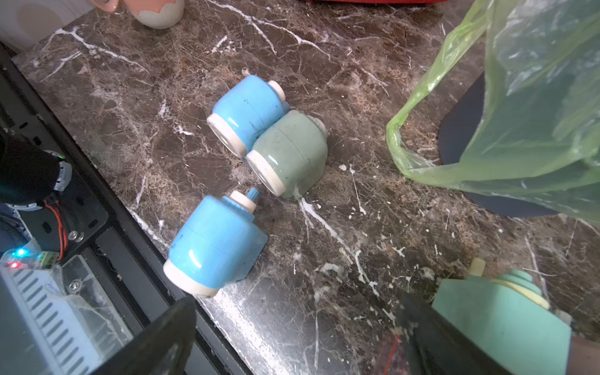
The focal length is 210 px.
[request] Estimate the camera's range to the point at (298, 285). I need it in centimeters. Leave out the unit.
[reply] 22.8
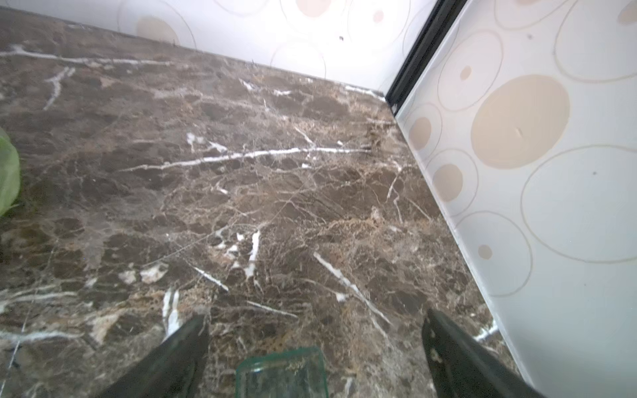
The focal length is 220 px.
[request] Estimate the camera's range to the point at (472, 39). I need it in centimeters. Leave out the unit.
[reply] 33.5
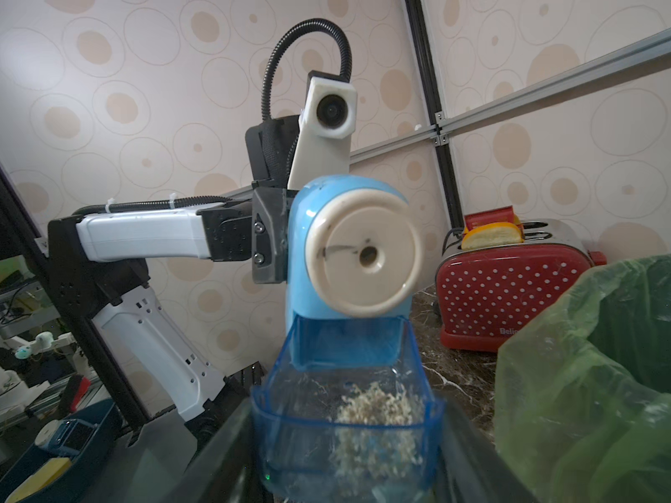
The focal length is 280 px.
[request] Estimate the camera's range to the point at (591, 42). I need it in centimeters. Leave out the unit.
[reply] 46.7
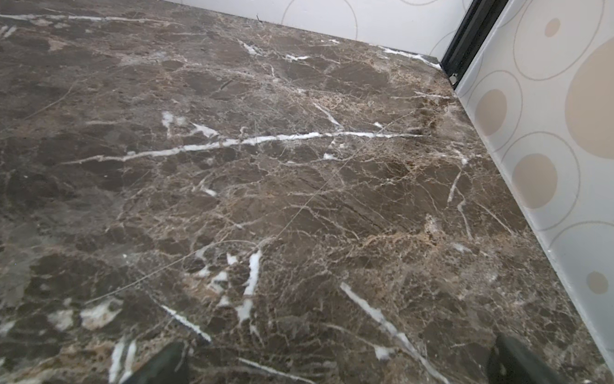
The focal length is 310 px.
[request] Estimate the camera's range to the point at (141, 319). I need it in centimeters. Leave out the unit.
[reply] 16.7
